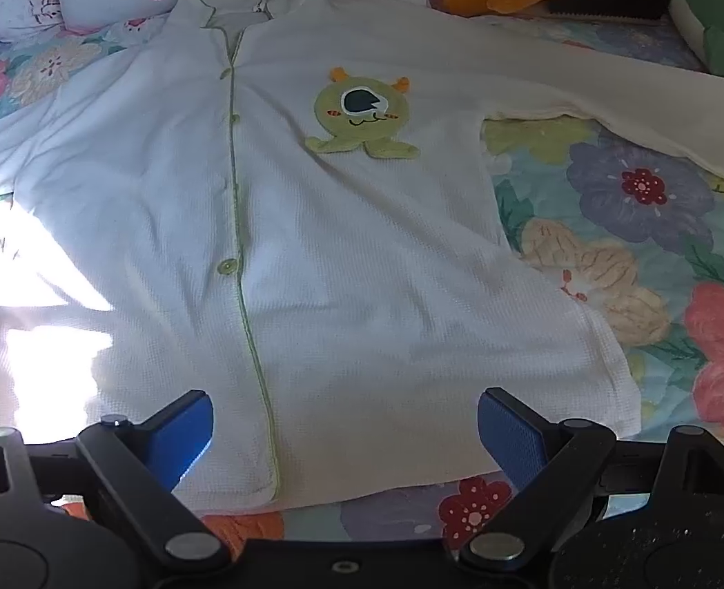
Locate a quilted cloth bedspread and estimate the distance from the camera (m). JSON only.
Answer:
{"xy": [694, 244], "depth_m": 0.380}

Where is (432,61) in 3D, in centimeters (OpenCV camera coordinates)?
(8.1, -26.1, 53.2)

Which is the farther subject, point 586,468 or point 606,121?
point 606,121

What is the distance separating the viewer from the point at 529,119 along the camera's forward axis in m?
0.476

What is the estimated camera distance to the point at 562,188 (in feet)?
1.398

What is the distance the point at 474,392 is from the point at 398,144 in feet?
0.807

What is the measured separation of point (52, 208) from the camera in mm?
449

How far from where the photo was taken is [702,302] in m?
0.342

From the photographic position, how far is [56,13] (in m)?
0.703

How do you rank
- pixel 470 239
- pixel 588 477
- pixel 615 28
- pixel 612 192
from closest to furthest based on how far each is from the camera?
pixel 588 477
pixel 470 239
pixel 612 192
pixel 615 28

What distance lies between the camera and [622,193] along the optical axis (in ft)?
1.370

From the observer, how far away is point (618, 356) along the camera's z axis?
0.300 meters

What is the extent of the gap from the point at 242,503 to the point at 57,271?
0.276 meters

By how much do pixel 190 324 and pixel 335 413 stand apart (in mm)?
125

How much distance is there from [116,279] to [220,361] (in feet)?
0.435

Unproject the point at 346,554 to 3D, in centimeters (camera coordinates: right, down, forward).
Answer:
(-0.2, 3.2, 5.8)

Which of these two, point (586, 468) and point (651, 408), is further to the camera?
point (651, 408)

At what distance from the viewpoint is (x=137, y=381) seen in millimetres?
329
